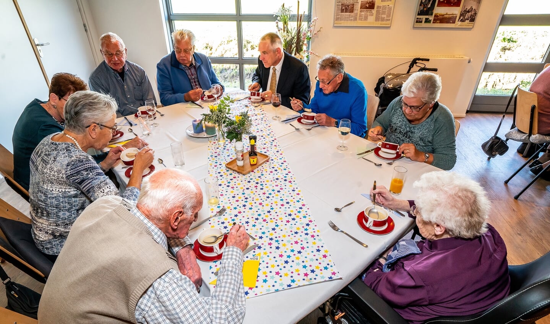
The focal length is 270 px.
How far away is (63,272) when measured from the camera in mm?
996

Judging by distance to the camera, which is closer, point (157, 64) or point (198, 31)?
point (157, 64)

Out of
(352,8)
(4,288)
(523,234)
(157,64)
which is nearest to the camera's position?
(4,288)

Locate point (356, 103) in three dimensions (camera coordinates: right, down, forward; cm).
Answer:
(81, -58, 265)

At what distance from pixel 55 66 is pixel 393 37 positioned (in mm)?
5565

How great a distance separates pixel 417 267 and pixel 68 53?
18.5 feet

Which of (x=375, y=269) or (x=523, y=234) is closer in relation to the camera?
(x=375, y=269)

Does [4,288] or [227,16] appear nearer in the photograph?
[4,288]

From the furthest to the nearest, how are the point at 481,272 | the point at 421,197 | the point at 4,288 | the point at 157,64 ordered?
1. the point at 157,64
2. the point at 4,288
3. the point at 421,197
4. the point at 481,272

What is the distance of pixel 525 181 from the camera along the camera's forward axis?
343cm

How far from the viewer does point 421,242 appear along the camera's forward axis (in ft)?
4.53

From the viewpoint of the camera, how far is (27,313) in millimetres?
1408

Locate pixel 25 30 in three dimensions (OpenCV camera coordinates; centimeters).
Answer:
(-340, -180, 365)

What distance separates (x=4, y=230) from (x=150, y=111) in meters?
1.41

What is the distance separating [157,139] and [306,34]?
352 centimetres

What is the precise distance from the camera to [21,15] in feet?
11.7

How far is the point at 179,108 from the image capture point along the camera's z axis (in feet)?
9.94

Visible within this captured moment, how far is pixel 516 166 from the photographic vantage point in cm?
371

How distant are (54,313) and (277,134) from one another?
6.05 feet

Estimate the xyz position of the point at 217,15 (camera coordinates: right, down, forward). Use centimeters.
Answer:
(-109, -277, 507)

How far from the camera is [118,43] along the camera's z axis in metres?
3.03

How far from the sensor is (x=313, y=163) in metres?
2.00

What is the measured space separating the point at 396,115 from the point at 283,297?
1.86m
